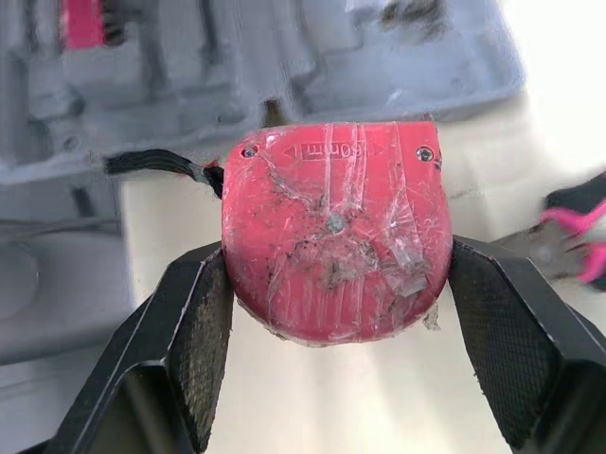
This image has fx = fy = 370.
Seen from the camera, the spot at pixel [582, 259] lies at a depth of 17 centimeters.
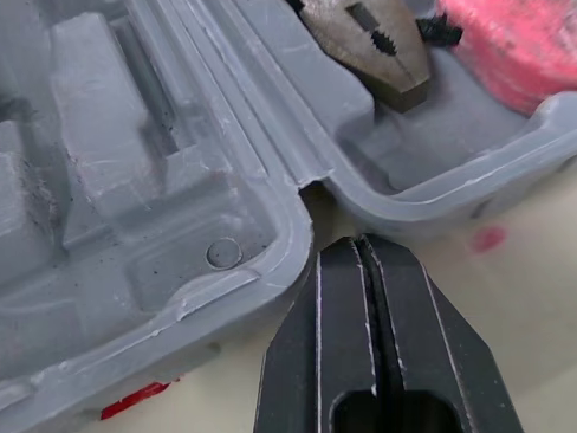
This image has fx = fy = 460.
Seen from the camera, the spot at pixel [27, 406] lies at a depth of 8 centimeters.
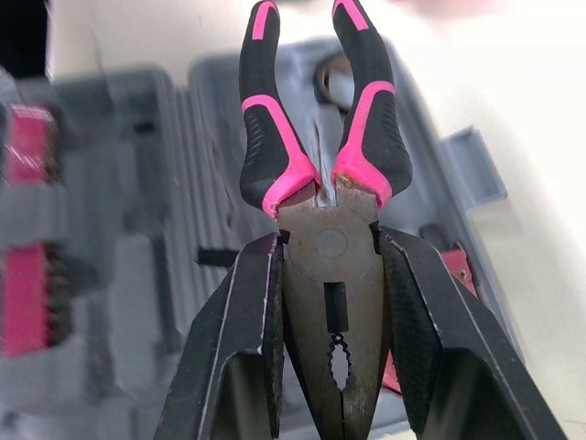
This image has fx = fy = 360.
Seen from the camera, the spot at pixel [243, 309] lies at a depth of 6 centimeters.
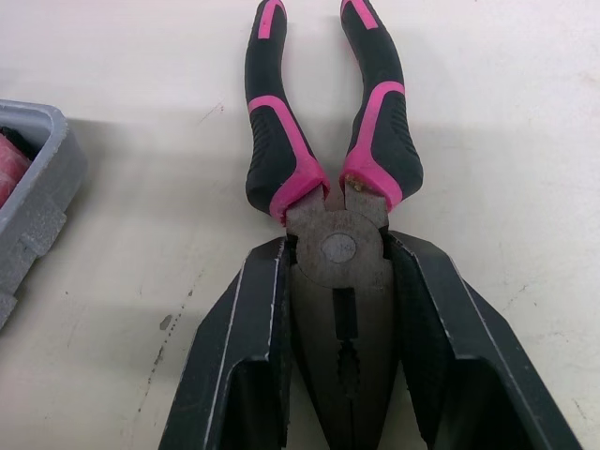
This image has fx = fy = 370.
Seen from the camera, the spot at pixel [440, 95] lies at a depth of 13 centimeters.
